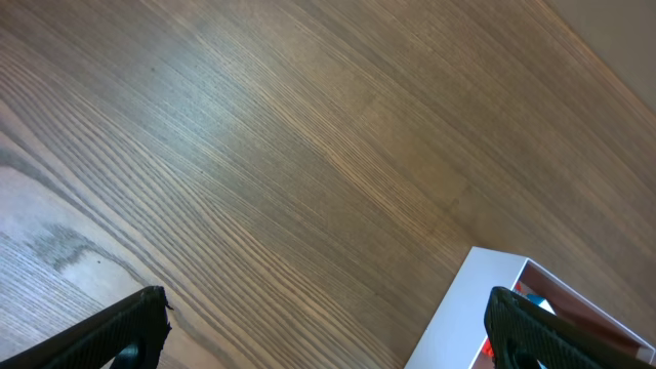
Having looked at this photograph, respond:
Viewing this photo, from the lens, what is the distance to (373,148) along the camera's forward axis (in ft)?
1.33

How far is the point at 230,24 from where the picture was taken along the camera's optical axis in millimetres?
382

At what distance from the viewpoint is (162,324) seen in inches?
3.69

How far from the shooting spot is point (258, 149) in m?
0.38

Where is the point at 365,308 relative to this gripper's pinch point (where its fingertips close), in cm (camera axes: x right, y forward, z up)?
(4.4, 29.6, -11.0)

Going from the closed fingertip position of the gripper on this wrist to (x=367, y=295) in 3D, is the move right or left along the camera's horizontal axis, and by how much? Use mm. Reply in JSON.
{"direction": "right", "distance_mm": 47}

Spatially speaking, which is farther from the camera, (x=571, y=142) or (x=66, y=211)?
(x=571, y=142)

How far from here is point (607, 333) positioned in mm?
394

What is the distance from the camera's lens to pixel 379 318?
39.4 cm

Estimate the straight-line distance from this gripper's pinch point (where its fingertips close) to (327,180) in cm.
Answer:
29.9

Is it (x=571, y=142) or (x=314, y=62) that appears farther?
(x=571, y=142)

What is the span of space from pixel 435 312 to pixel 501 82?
1.031ft

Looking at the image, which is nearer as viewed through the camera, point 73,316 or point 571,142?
point 73,316

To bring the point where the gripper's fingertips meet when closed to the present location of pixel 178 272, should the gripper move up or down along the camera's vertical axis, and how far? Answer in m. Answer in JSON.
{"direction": "down", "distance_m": 0.059}

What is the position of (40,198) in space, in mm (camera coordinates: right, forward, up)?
(-293, 335, -13)

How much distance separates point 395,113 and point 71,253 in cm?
38.9

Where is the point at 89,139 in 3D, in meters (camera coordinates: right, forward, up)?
(-0.251, 0.346, 0.048)

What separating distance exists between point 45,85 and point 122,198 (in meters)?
0.14

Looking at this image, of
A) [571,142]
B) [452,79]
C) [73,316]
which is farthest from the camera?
[571,142]

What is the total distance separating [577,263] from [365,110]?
0.36m

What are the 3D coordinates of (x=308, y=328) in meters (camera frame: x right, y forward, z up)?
(-0.023, 0.377, -0.163)

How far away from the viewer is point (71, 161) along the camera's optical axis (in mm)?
342

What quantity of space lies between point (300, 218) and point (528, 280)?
0.30 metres

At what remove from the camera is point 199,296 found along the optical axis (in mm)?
358

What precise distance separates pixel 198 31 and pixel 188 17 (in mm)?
19

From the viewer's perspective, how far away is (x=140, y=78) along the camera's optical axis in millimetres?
360

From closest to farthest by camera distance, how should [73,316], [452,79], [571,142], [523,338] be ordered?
[523,338], [73,316], [452,79], [571,142]
